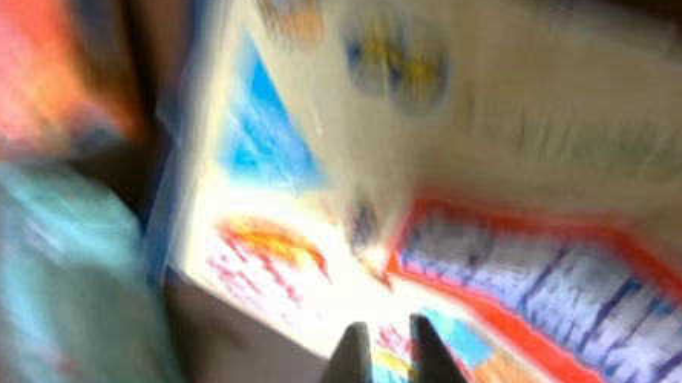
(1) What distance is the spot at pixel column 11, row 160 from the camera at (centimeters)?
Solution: about 17.3 centimetres
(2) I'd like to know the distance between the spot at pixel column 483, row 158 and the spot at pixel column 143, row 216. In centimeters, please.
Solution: about 12.5 centimetres
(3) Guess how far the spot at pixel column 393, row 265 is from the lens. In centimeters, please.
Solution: about 15.6 centimetres
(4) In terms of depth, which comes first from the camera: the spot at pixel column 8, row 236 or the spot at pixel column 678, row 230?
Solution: the spot at pixel column 678, row 230
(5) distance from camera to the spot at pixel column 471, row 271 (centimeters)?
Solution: about 14.7 centimetres
